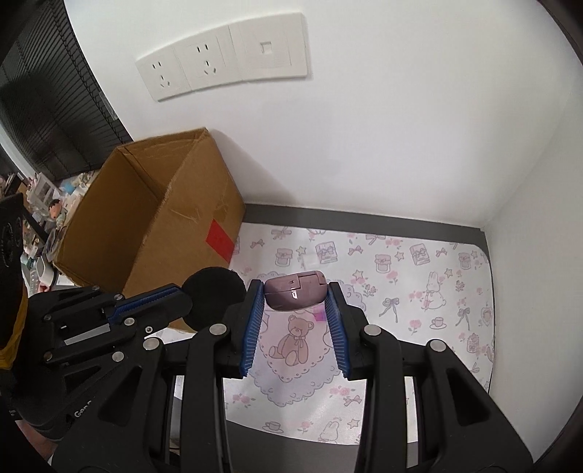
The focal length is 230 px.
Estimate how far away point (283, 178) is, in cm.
41.5
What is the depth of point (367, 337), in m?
0.075
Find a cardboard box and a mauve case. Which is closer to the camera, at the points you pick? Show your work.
Cardboard box: at (160, 214), depth ~ 23.6 cm
Mauve case: at (296, 291), depth ~ 11.0 cm
Compare the depths: 11.0 < 23.6
Closer: mauve case
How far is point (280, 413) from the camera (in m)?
0.283
